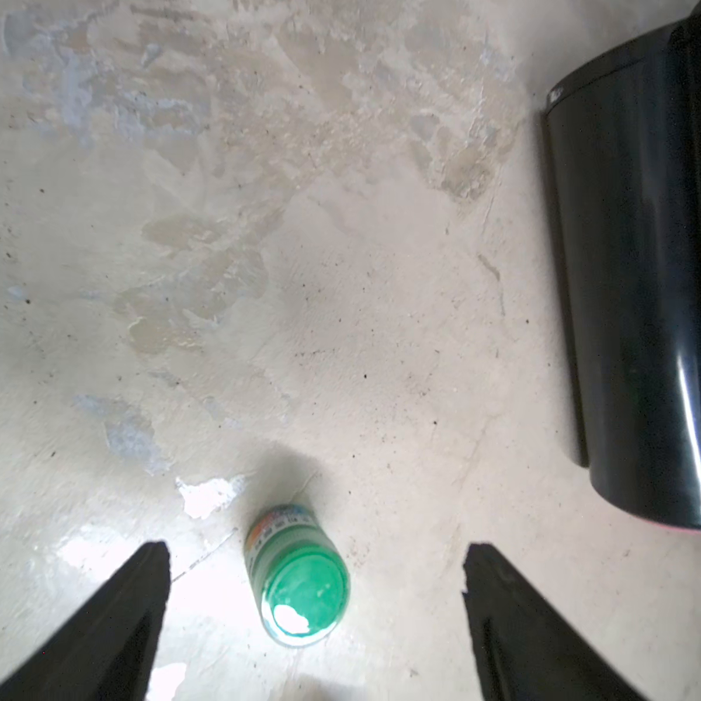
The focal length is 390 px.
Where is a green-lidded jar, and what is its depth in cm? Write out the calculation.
Location: (294, 563)
Opposite edges: (253, 588), (341, 559)
Span in pixels = √((341 - 253)² + (588 - 559)²) = 93 px
Physical span ≈ 3.1 cm
Distance from the camera = focal length · physical span / span in pixels = 390 · 3.1 / 93 = 13.0 cm
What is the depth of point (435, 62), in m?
0.183
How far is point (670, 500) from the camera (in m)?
0.168
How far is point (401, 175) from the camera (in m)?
0.179
